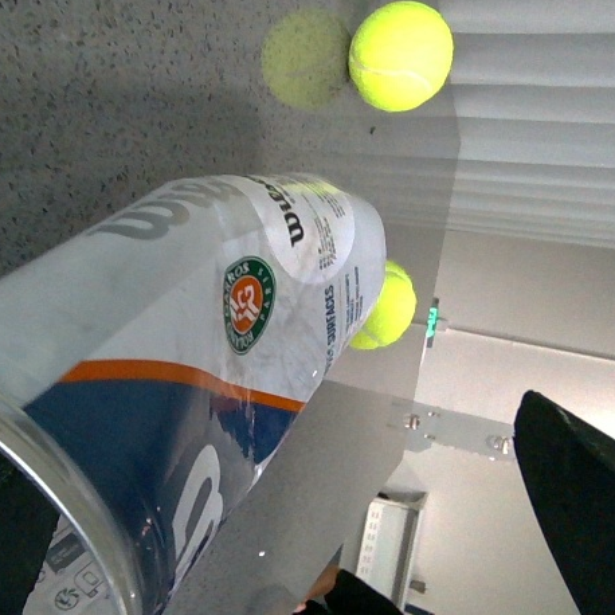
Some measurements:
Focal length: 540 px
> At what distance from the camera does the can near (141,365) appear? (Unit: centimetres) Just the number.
9.8
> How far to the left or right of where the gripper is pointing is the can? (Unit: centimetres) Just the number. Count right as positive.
-2.7
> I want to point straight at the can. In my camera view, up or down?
up
